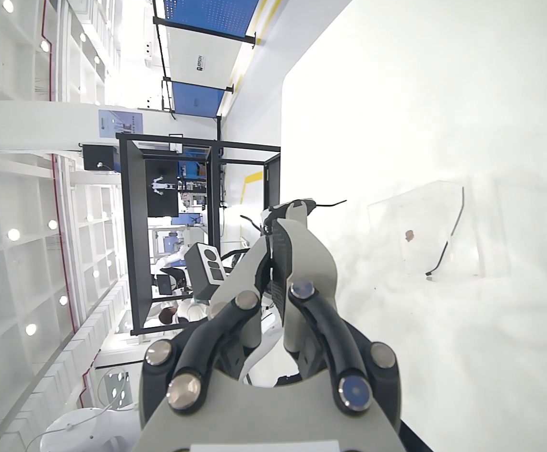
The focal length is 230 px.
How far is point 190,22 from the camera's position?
2.151m

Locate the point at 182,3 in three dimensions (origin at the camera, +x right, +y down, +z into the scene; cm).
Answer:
(-83.5, -200.6, 194.5)

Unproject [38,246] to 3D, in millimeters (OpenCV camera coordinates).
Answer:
(-3724, 343, 3562)

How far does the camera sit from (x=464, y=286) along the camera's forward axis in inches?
8.58

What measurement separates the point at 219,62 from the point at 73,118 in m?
1.899

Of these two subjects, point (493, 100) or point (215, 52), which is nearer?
point (493, 100)

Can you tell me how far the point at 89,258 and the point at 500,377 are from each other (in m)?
5.903

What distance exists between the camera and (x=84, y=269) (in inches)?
178.20

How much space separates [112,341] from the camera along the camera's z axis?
181.22 inches

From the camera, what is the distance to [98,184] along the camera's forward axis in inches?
168.79

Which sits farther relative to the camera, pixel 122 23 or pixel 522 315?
pixel 122 23

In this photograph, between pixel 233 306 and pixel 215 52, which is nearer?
pixel 233 306

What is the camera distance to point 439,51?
224 millimetres

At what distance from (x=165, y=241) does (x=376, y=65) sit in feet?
13.321

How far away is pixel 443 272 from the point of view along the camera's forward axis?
0.782 ft

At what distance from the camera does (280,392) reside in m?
0.061

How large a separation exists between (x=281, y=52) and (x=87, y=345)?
535.3cm
